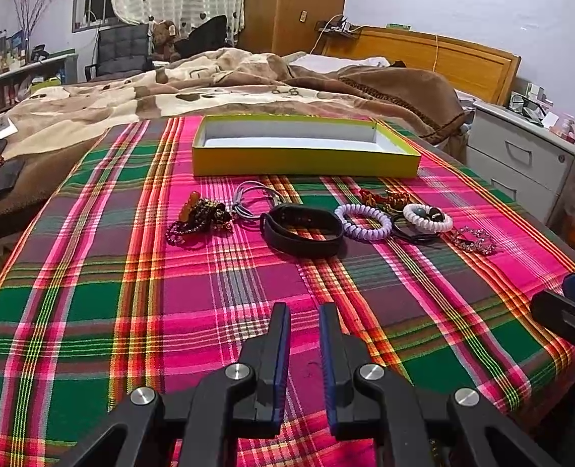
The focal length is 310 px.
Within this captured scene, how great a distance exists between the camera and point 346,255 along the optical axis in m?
0.24

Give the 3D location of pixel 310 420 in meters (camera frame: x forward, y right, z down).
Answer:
(0.129, 0.010, 0.090)

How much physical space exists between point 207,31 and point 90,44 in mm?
1050

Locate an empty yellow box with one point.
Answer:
(307, 146)

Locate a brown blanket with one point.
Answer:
[161, 90]

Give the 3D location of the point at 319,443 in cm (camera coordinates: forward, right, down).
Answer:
(11.9, 1.3, 9.7)

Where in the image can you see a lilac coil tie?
(363,222)

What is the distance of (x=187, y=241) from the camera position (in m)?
0.24

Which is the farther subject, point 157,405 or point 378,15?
point 378,15

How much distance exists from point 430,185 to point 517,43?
1.32m

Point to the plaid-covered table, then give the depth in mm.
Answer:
(110, 332), 157 mm

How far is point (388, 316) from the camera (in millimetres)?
187

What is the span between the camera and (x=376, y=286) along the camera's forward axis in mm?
211

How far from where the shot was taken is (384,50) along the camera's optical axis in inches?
62.66

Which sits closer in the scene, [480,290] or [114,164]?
[480,290]

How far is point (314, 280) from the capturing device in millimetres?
212

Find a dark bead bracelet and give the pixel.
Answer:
(198, 219)

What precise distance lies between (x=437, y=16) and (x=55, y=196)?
6.159 ft

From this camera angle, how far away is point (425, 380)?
148mm

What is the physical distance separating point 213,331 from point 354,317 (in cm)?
8.6

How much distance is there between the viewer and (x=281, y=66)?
1.41 metres

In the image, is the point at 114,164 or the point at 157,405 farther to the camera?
the point at 114,164

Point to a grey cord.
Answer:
[251,194]
